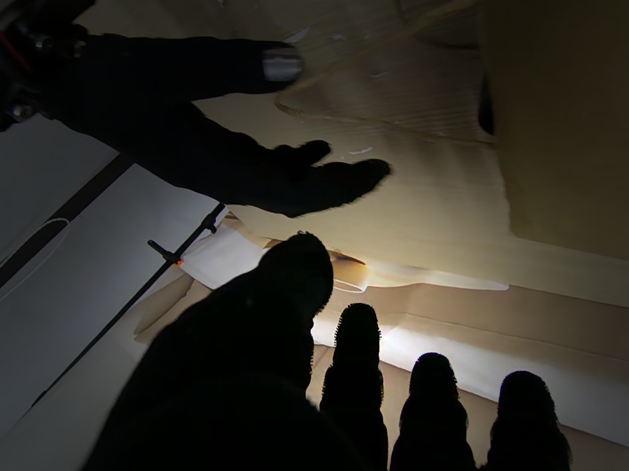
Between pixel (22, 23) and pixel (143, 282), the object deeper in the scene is pixel (143, 282).
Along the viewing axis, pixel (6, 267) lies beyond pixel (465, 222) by 42.0 centimeters.
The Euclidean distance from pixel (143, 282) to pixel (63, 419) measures 36.9 centimeters.
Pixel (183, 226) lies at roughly 107.4 centimeters from the camera.
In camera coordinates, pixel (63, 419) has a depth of 75.6 centimeters.
